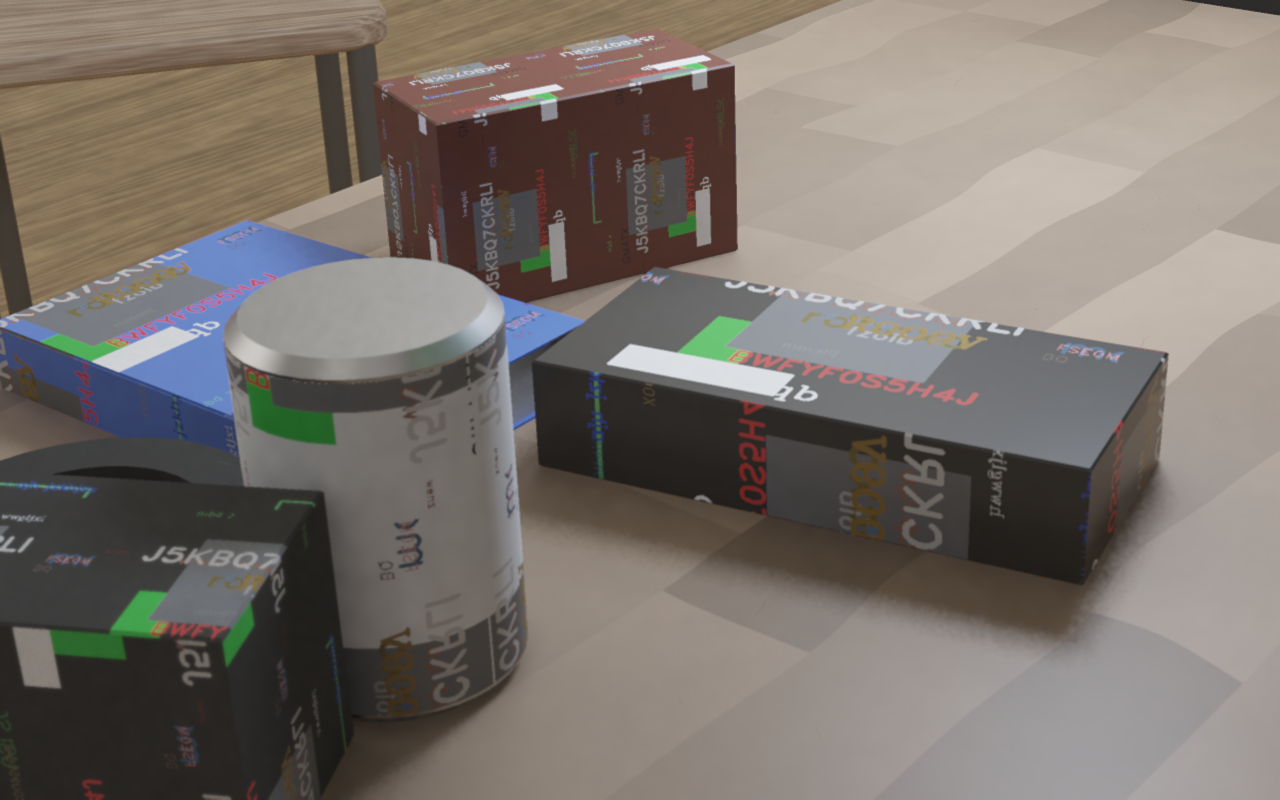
The can at (394, 466) and the box at (563, 163): which is further from the camera? Answer in a sentence.
Answer:
Checking the can at (394, 466) against the box at (563, 163), the farther from the camera turns out to be the box.
Let me check the distance from the can at (394, 466) to the box at (563, 163). No need to be exact. Answer in a sentence.
Answer:
As the crow flies, the can at (394, 466) to the box at (563, 163) is 30 centimetres.
Please tell me the depth of pixel (322, 254) as seen from the camera. No need to be exact. Answer in a sentence.
Answer:
From the lens, pixel (322, 254) is about 78 centimetres away.
What distance separates pixel (745, 157) from the camera? No need to be exact. Answer in a sentence.
Answer:
From the viewpoint of this photo, pixel (745, 157) is 94 centimetres away.
If you measured from the camera, how much farther would pixel (1075, 152) be than pixel (1153, 383)? No need to be exact. Answer in a sentence.
Answer:
Relative to pixel (1153, 383), pixel (1075, 152) is further back by 30 centimetres.
